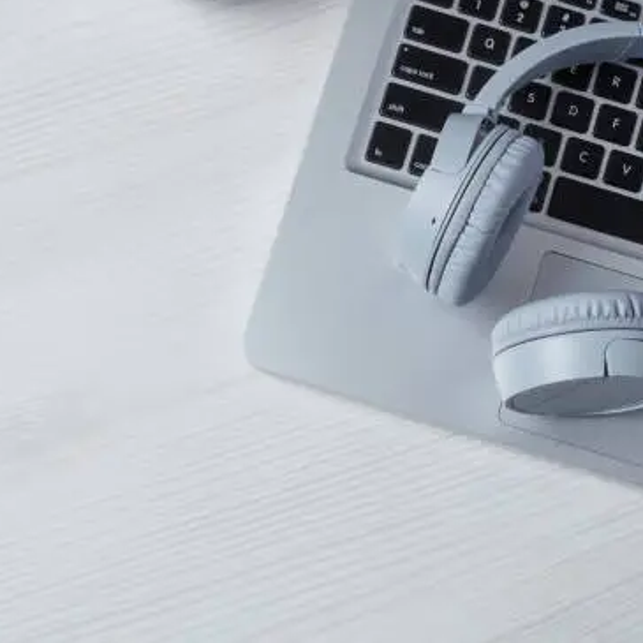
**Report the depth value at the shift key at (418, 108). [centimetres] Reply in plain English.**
The depth is 95.5 cm.

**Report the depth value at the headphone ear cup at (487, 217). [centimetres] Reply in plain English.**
The depth is 88.4 cm.

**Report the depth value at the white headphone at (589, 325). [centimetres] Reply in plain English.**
The depth is 87.8 cm.

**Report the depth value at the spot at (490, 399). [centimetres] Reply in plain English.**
The depth is 93.6 cm.

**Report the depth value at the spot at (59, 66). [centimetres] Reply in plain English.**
The depth is 97.9 cm.

